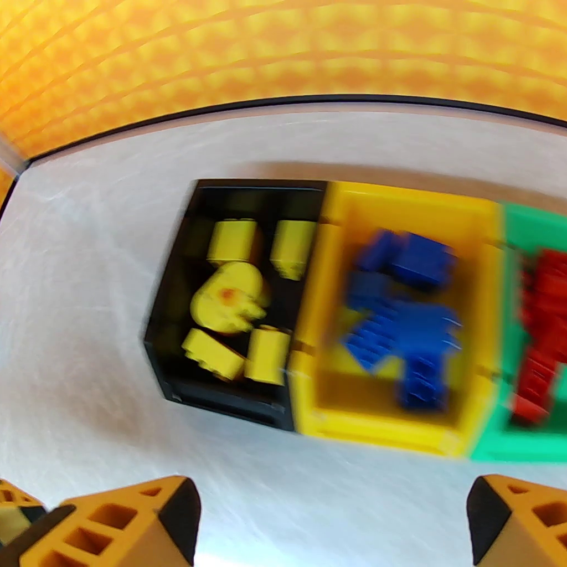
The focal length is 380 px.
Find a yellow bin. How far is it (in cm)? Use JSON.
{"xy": [457, 219], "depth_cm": 25.6}
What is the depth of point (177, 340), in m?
0.283
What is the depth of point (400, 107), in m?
0.387
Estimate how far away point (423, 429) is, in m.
0.232
